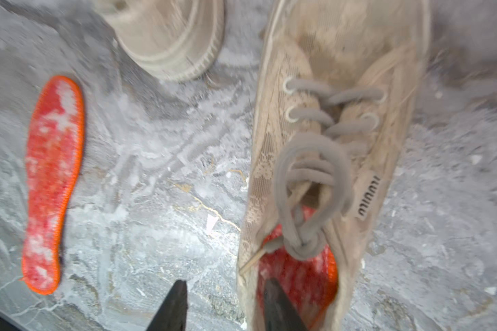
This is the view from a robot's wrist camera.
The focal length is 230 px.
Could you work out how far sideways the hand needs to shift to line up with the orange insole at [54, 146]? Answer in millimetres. left 185 millimetres
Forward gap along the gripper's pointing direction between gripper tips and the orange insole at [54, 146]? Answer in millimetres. ~161 millimetres
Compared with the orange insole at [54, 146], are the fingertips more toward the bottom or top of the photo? bottom
